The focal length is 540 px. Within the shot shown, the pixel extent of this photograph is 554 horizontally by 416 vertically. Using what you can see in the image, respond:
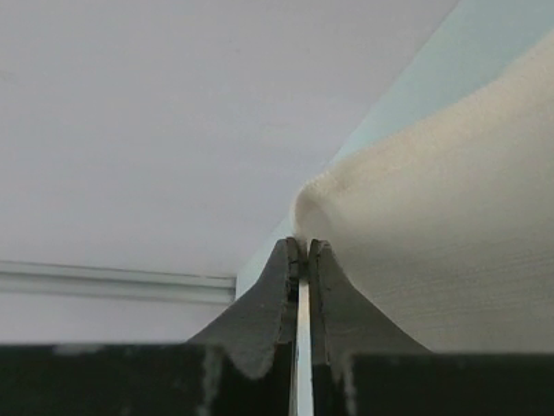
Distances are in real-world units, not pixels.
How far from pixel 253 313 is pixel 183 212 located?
1.126 ft

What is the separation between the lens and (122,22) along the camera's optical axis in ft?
0.730

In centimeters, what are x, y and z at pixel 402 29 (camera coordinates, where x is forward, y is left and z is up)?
(21.3, -5.1, 7.2)

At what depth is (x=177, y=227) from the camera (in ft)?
1.544

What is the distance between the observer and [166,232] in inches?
19.10

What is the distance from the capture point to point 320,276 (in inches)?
4.57

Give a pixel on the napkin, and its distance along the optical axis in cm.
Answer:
[551,205], 13.3 cm

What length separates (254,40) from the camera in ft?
0.747

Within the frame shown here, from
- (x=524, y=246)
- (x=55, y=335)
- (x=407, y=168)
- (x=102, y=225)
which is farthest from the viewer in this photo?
(x=55, y=335)

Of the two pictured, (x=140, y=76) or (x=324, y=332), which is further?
(x=140, y=76)

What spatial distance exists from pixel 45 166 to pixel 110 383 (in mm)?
359

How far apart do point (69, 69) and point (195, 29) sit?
0.236 ft

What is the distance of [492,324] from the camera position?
0.153 meters

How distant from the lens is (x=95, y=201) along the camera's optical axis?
420mm

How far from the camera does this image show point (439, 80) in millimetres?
201

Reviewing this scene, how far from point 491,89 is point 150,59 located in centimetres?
15.4

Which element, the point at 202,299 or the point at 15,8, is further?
the point at 202,299

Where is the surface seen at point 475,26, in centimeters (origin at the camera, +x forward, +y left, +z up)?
(18.0, -6.9, 6.3)
